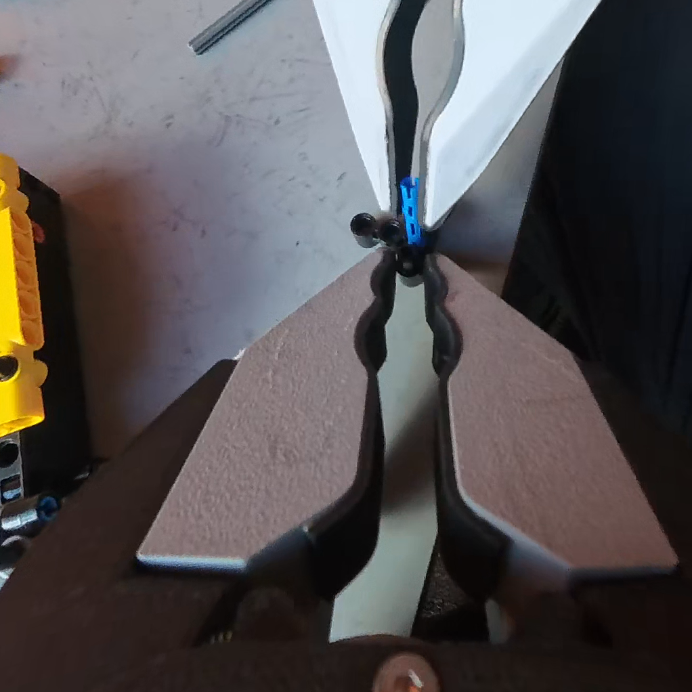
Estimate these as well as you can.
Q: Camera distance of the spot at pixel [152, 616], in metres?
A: 0.06 metres
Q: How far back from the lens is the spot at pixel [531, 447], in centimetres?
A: 8 centimetres
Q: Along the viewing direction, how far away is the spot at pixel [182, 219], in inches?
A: 7 inches
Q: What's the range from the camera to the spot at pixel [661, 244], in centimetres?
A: 22 centimetres
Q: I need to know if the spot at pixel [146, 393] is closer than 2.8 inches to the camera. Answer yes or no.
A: no
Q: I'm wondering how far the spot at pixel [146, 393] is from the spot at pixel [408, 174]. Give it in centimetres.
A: 9 centimetres
